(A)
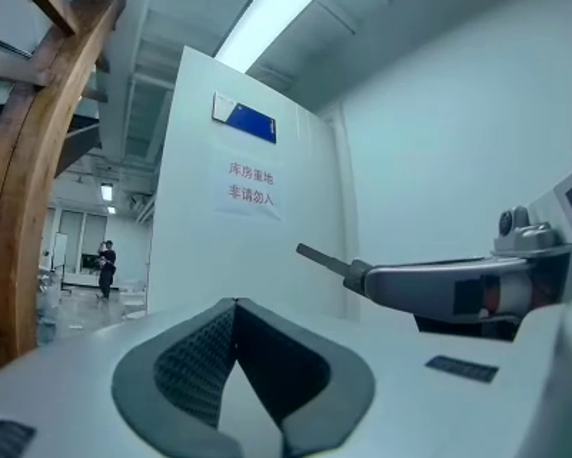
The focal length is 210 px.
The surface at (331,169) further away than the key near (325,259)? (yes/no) yes
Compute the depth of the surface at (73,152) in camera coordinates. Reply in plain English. About 860mm from the camera.
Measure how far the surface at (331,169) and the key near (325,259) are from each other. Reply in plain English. Estimated: 978mm.
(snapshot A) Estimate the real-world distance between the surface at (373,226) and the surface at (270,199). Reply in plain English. I'd say 519mm.
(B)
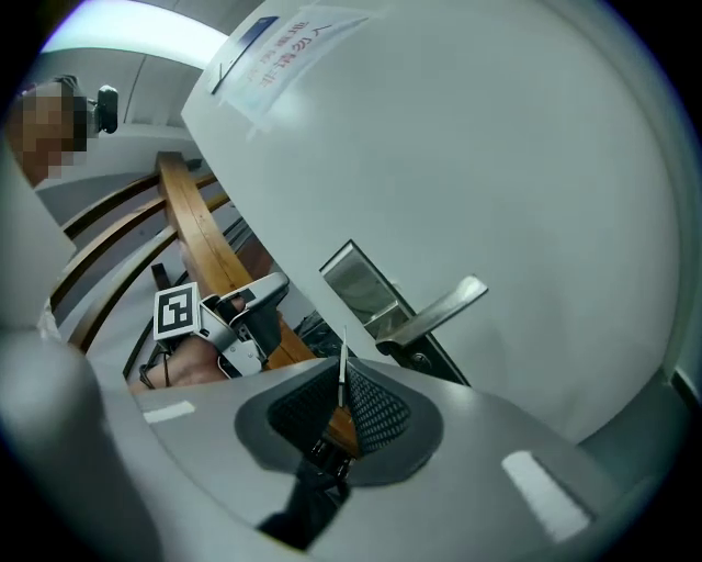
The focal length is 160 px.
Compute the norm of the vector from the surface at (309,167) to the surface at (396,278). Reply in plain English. Roughly 201mm in a straight line.
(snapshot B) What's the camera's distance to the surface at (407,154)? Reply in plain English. Close to 166mm.
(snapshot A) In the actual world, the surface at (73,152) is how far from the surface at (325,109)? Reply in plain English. I get 1601mm.
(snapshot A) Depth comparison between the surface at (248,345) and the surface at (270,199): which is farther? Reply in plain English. The surface at (270,199) is more distant.
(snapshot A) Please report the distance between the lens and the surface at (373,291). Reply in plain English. It's about 143mm away.
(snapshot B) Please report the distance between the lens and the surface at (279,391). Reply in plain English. Depth: 62mm.
